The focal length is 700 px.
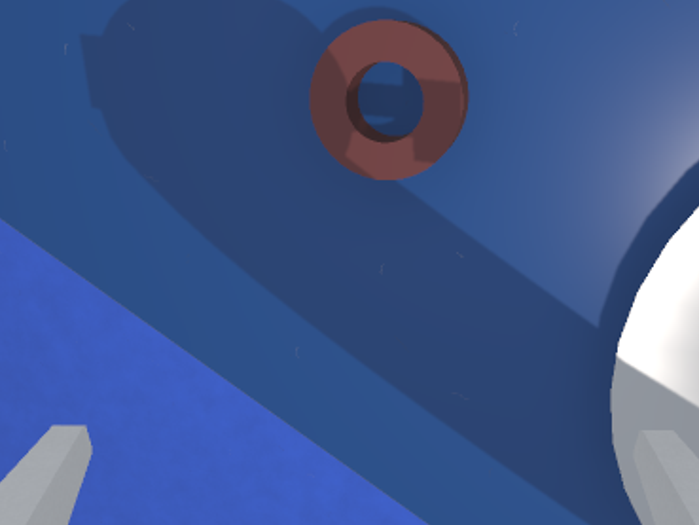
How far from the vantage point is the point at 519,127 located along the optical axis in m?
0.28

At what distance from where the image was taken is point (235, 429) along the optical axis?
55.53 inches

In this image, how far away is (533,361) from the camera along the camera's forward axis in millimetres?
315

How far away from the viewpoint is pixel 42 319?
57.32 inches

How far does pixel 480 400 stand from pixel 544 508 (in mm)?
63

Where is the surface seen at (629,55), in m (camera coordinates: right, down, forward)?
(0.108, -0.079, 0.265)

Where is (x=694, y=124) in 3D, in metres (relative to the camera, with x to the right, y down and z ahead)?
(0.133, -0.053, 0.266)

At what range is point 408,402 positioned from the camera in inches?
13.37

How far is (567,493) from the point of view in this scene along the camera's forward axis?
33.2 cm

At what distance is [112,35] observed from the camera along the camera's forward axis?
321 millimetres

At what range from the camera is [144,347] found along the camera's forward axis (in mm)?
1408

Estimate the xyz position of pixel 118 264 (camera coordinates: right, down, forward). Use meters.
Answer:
(-0.118, 0.001, 0.360)

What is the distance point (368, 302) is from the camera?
328mm
